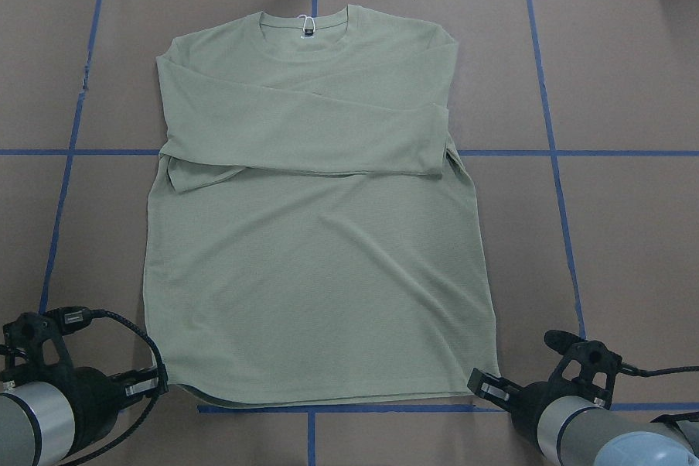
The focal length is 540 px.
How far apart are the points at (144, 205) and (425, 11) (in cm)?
61.5
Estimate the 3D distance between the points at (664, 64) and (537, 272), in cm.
48.4
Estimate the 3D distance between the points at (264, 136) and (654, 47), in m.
0.726
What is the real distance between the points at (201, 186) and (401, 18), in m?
0.478
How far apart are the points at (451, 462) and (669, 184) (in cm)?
57.3
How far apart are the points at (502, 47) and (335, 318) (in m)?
0.579
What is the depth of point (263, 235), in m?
0.844
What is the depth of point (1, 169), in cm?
88.7
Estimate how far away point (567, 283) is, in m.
0.823
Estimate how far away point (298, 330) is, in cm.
79.3
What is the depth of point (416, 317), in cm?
79.9
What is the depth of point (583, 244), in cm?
85.2
